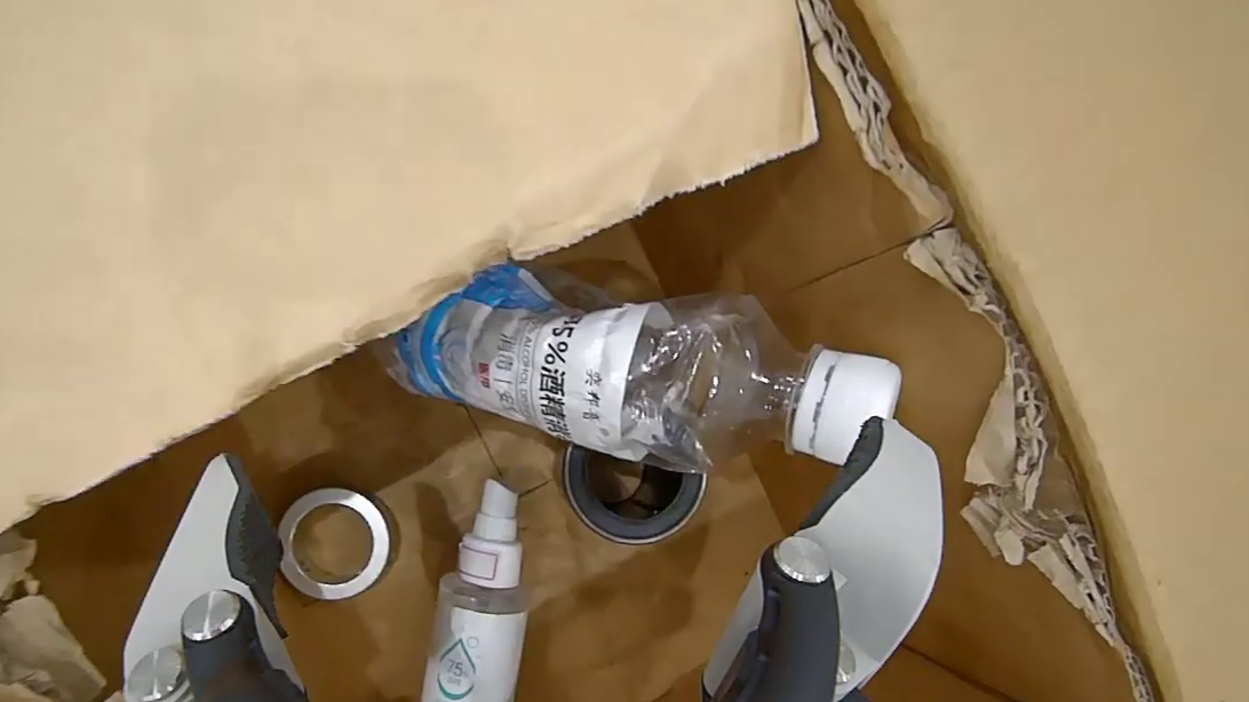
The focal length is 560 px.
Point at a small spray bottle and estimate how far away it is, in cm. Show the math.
Pixel: (474, 620)
Edge pixels: (436, 611), (526, 625)
Apparent span = √((526 - 436)² + (625 - 611)²) = 91 px
Physical span ≈ 3.6 cm
Depth = focal length × physical span / apparent span = 560 × 3.6 / 91 = 22.2 cm
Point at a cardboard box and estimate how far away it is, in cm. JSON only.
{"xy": [1000, 47], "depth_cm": 10.6}
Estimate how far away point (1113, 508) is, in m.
0.107
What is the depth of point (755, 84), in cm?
11.4
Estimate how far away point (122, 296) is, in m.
0.103
